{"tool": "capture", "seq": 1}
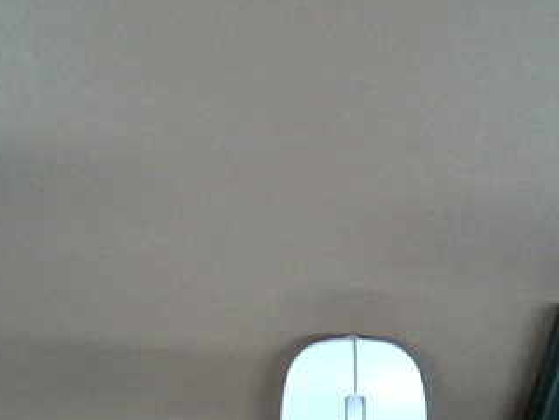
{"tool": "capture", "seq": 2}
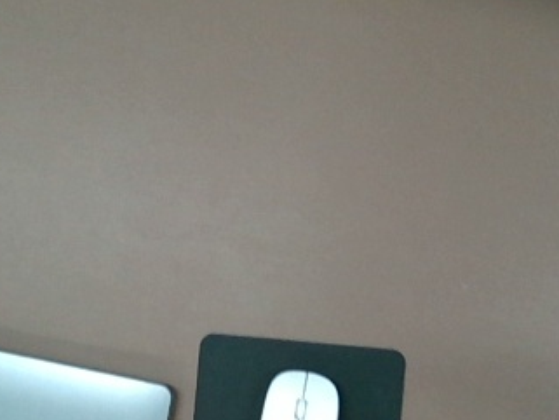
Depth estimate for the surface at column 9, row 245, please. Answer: 0.569 metres.
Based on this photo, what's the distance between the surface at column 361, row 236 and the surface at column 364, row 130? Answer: 0.087 metres.
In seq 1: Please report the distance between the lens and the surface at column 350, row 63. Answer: 0.262 metres.
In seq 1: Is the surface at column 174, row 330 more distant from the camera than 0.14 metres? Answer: Yes.
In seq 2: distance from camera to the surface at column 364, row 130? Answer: 0.556 metres.
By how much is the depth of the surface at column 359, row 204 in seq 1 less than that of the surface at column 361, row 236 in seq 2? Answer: 0.277 metres.
